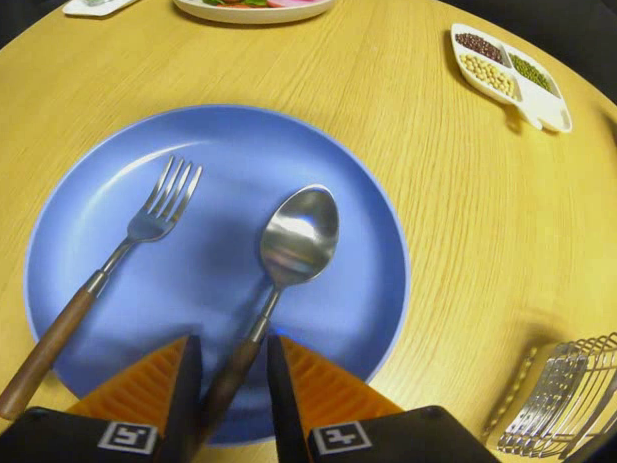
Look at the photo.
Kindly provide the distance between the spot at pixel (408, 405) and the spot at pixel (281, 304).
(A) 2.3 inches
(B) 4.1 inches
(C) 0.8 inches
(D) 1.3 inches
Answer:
B
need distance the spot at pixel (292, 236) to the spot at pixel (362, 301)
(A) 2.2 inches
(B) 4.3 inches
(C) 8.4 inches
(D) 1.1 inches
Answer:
A
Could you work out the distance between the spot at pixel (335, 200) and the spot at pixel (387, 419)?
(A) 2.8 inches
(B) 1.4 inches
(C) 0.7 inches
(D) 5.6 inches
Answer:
D
